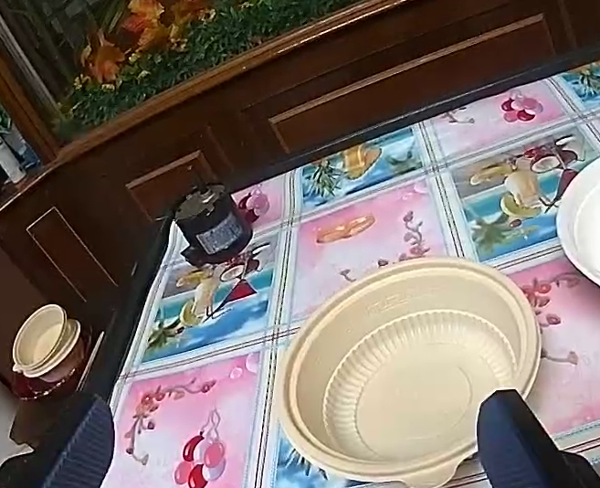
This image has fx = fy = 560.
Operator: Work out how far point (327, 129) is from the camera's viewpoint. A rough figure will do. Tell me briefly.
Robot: Around 50in.
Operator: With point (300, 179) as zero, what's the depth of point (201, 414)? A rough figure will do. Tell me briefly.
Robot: Just about -8in.
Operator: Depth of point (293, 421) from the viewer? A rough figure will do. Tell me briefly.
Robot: Maybe 11in.
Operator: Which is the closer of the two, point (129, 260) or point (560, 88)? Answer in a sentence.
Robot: Pretty sure it's point (560, 88).
